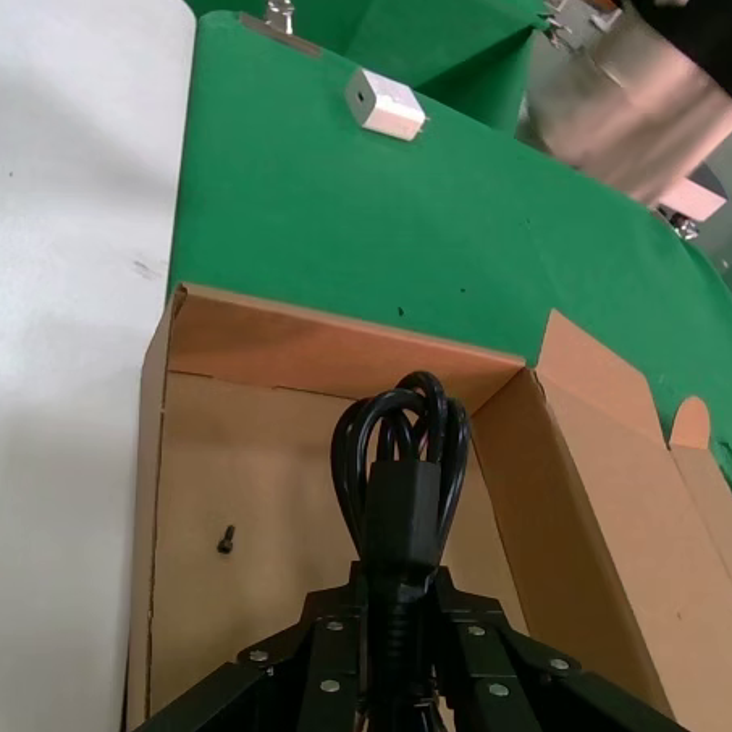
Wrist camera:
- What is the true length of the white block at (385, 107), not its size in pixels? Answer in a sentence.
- Along its longest axis, the white block at (385, 107) measures 67mm.
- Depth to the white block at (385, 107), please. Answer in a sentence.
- The distance from the camera to the white block at (385, 107) is 498mm.
